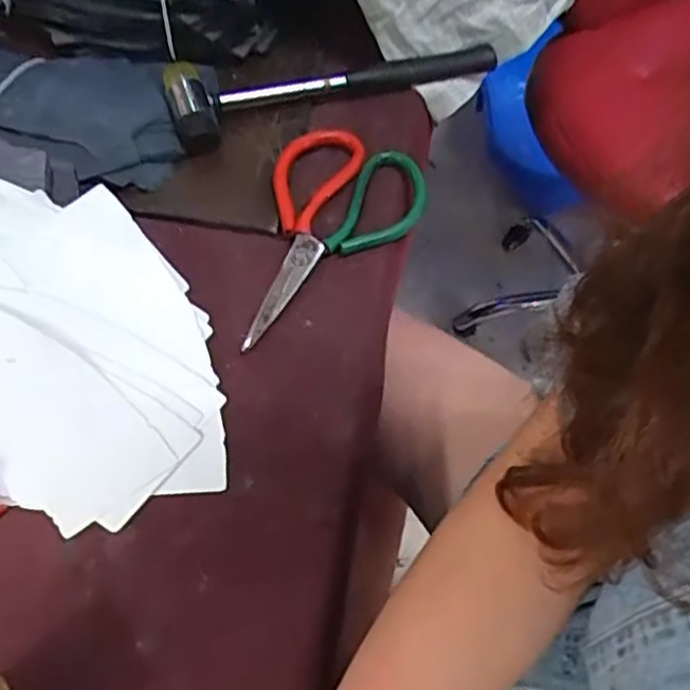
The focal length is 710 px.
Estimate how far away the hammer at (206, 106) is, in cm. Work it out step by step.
Edge pixels: (163, 90), (495, 66)
Real span across the view ~ 26.8 cm
Apparent span = sqrt((495 - 163)**2 + (90 - 66)**2) = 333 px
Distance = focal length * real span / apparent span = 710 * 26.8 / 333 = 57.1 cm
